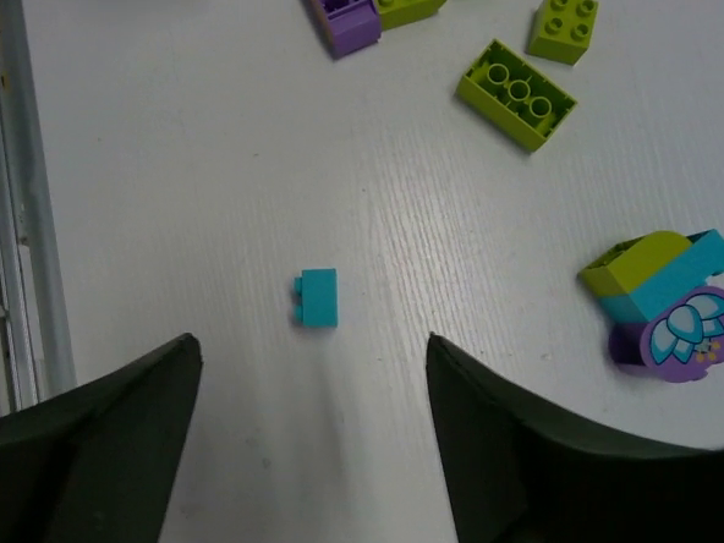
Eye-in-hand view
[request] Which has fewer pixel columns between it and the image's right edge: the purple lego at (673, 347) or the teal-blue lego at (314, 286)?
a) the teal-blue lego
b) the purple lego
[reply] b
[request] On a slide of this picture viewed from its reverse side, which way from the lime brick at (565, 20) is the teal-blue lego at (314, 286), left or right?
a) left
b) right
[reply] b
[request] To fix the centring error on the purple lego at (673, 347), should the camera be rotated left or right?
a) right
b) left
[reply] a
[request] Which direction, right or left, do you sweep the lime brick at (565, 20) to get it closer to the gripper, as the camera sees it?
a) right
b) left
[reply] b
